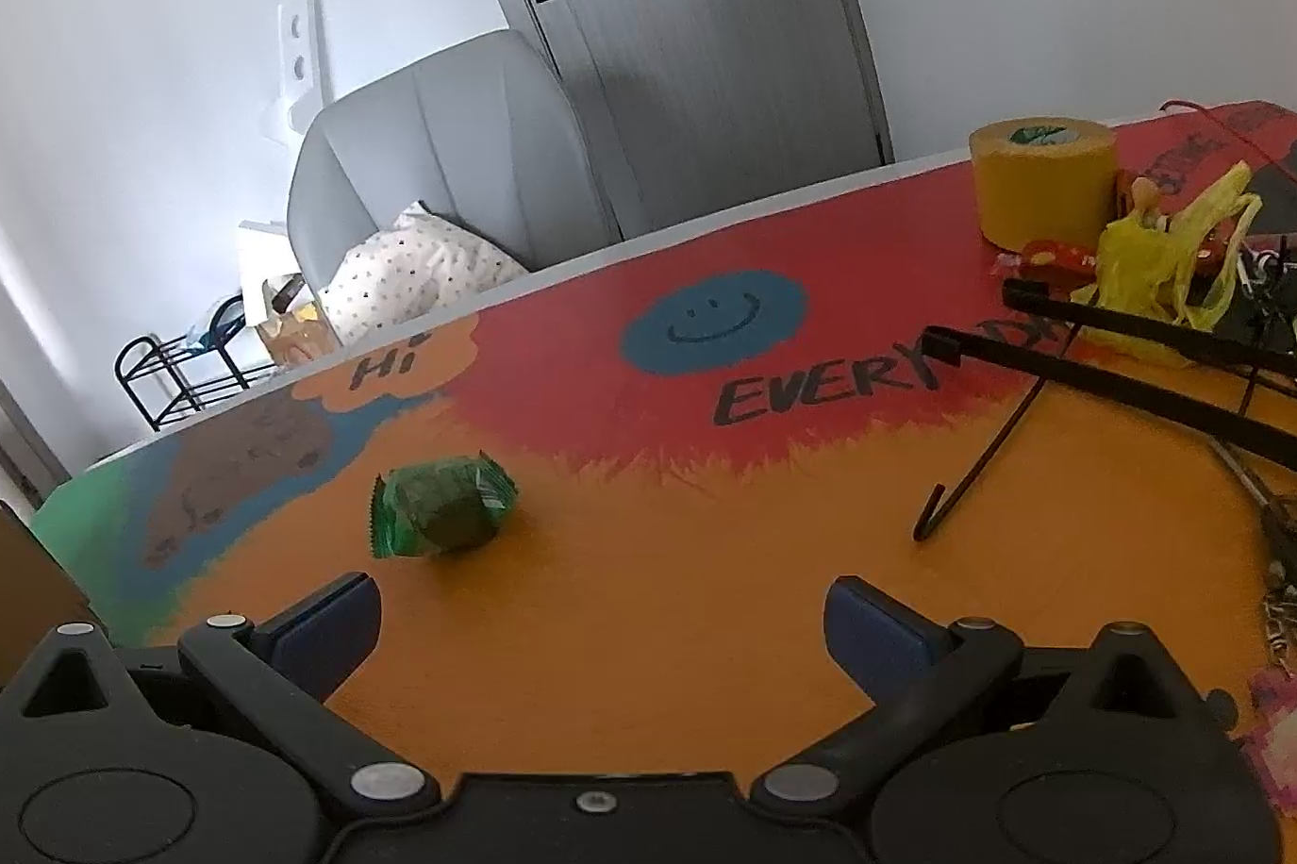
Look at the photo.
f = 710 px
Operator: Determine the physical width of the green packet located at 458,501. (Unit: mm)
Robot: Something like 36mm.
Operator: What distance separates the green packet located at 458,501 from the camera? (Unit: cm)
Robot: Somewhere near 25.6cm.
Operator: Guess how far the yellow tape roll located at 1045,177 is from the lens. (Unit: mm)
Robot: It's about 262mm away.
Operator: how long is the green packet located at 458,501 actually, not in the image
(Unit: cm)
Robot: I'd say 5.7cm.
